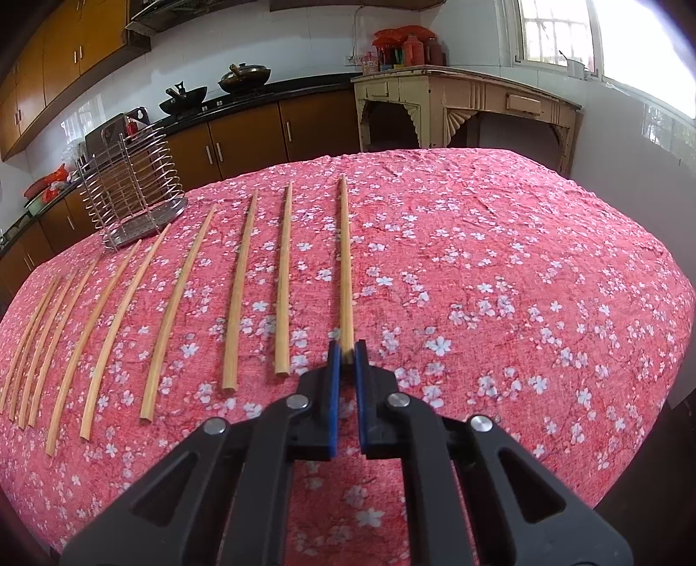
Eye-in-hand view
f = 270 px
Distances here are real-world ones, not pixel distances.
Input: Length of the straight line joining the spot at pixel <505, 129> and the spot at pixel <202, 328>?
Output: 1.586m.
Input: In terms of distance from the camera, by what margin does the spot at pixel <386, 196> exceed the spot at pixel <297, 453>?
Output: 0.204m.
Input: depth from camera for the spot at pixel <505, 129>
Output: 1.082m.
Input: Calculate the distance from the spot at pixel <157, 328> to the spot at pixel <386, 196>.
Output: 0.239m.
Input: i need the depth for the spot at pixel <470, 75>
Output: 0.494m.
